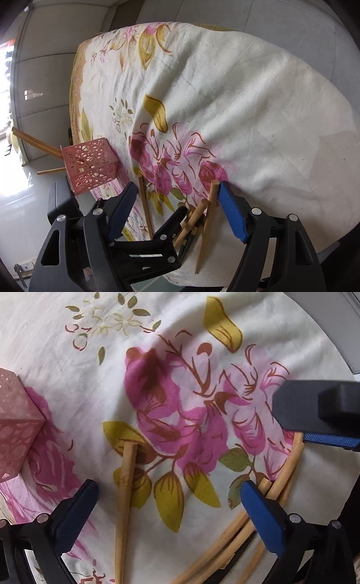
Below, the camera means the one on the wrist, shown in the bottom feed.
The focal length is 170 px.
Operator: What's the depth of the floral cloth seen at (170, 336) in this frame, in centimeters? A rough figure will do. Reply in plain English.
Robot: About 10 cm.
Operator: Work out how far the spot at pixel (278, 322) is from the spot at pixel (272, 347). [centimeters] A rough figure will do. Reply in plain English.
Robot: ~3 cm
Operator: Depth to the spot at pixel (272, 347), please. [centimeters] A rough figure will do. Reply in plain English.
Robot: Approximately 11 cm.
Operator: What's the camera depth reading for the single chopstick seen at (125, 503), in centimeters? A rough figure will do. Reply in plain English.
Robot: Close to 11 cm.
